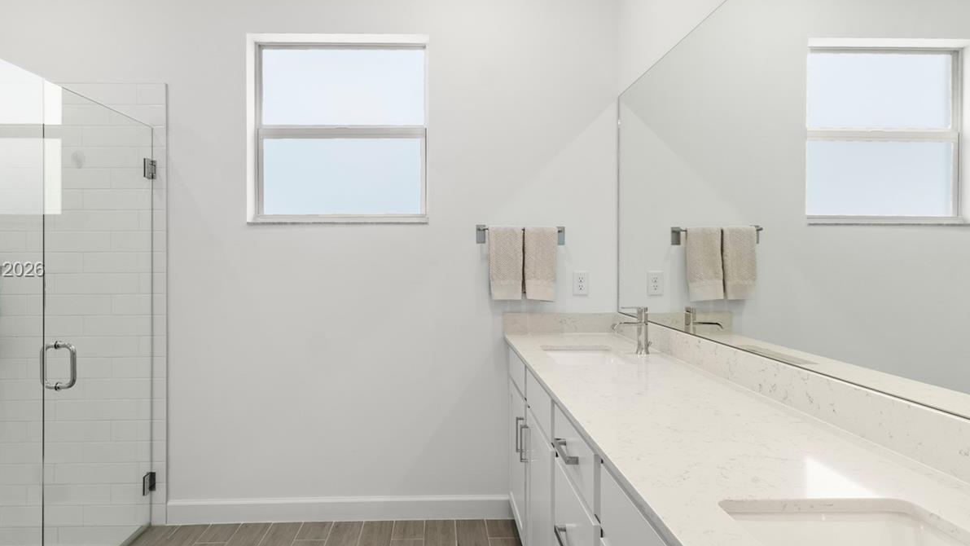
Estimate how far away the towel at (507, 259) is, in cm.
264.2
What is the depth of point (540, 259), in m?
2.617
